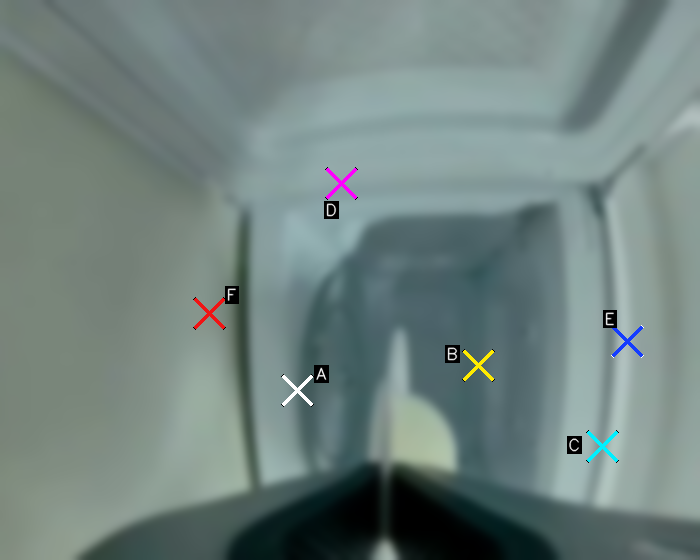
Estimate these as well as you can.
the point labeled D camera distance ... 164 mm.
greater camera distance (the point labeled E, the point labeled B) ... The point labeled B.
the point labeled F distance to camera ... 171 mm.
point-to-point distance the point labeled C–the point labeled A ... 208 mm.
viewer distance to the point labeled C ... 105 mm.
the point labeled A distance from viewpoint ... 173 mm.
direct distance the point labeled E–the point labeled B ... 265 mm.
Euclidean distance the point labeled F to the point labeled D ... 117 mm.
